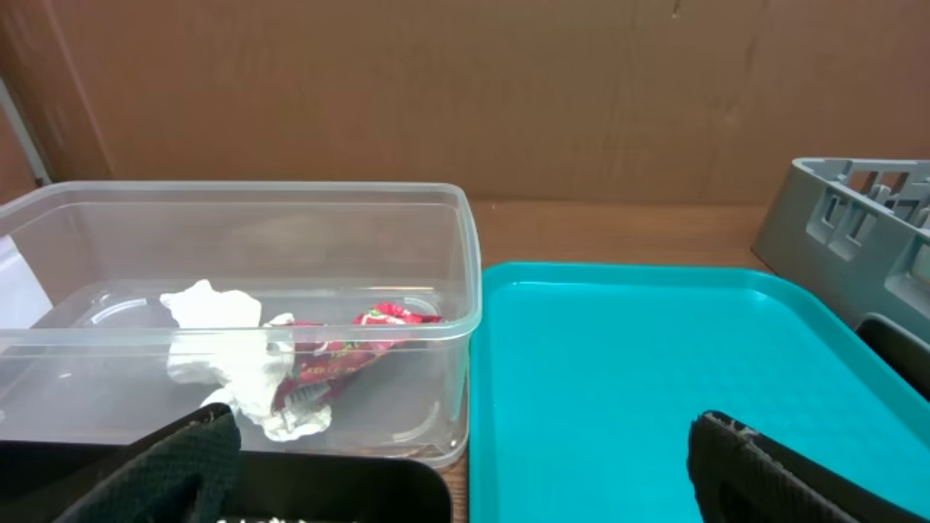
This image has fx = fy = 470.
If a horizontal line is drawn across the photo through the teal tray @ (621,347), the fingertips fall below it.
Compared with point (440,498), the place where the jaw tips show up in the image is higher.
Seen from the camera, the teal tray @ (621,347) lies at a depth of 0.37m.
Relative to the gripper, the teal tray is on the right.
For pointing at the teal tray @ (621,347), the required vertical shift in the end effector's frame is down.
